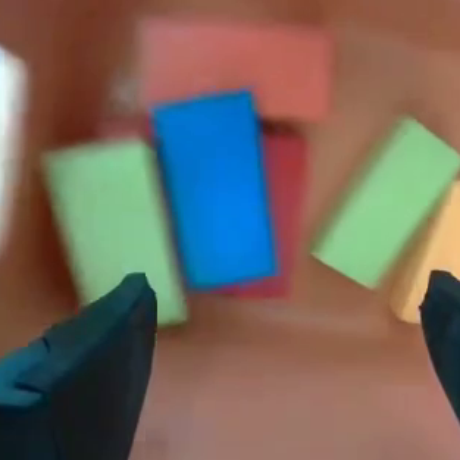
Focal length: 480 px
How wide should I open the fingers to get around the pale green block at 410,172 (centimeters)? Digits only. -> 2.9
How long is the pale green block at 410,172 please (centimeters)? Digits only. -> 5.9
